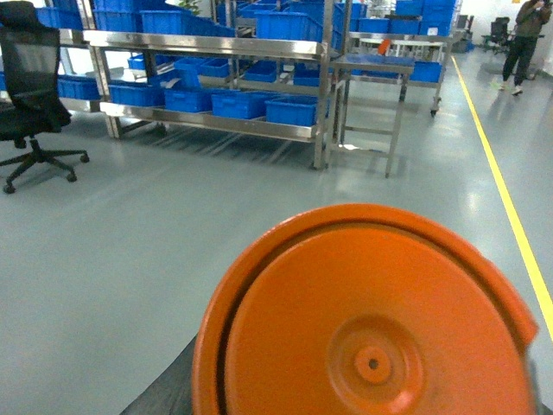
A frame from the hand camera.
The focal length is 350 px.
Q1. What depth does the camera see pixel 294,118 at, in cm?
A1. 243.3 centimeters.

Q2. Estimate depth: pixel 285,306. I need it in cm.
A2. 8.3 centimeters.

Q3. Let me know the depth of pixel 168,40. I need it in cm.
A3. 242.6 centimeters.

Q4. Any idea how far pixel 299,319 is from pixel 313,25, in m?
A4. 2.506 meters.

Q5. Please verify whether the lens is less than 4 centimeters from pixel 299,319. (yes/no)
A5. No.

